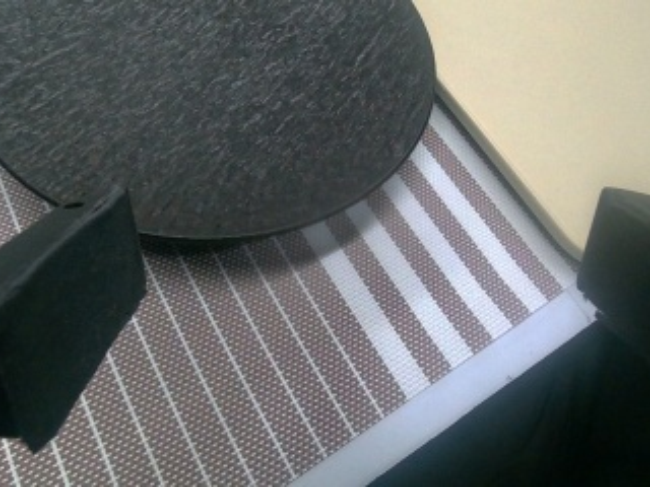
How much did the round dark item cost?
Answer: Can't tell from the photo.
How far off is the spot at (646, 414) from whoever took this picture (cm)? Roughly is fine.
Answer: around 18 centimeters
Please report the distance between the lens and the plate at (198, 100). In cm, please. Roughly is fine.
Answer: around 20 centimeters
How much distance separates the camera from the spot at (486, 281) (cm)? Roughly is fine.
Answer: around 20 centimeters
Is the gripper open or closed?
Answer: The gripper is open, with its two fingers spread wide apart.
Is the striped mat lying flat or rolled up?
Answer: The striped mat is lying flat.
